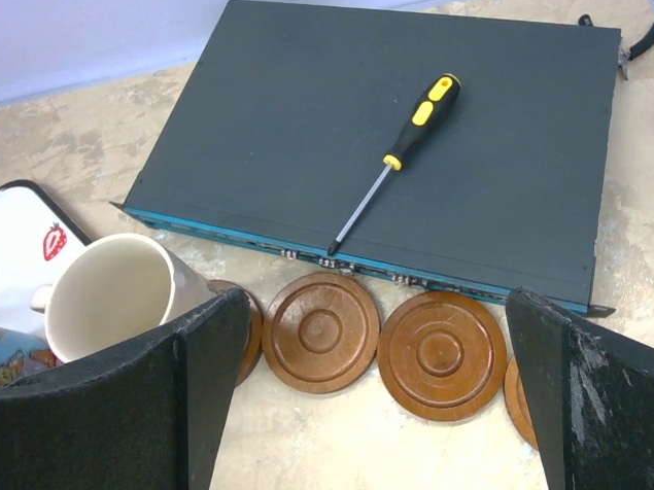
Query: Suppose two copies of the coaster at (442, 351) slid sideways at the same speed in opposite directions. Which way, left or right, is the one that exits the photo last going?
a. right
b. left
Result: b
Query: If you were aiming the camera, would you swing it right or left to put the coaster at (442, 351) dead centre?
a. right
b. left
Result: a
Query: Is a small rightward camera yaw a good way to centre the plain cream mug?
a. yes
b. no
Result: b
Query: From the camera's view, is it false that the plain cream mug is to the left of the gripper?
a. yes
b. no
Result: b
